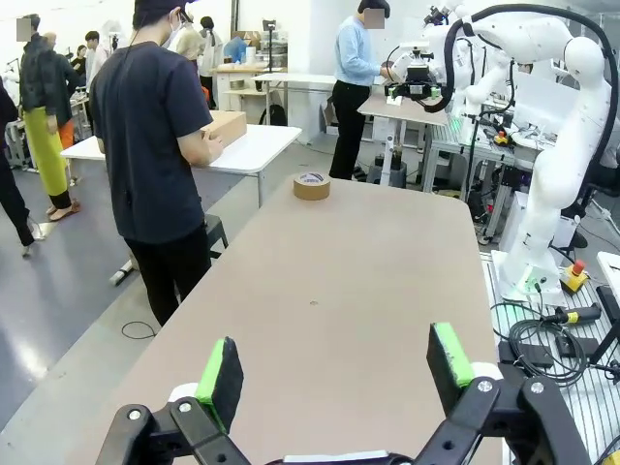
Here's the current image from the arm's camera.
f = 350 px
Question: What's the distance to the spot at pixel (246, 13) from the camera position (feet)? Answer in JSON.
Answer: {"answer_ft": 16.1}

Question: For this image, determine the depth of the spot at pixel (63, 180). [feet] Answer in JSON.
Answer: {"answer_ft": 8.3}

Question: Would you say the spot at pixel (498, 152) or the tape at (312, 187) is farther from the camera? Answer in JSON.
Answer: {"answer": "spot at pixel (498, 152)"}

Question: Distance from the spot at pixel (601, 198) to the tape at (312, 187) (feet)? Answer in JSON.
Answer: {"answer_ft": 13.6}

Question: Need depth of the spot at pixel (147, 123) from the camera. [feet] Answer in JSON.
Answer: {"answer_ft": 2.8}

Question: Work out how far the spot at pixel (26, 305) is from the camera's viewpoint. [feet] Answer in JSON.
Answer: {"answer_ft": 5.6}

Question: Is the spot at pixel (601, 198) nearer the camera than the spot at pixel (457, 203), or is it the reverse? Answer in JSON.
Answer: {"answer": "spot at pixel (457, 203)"}

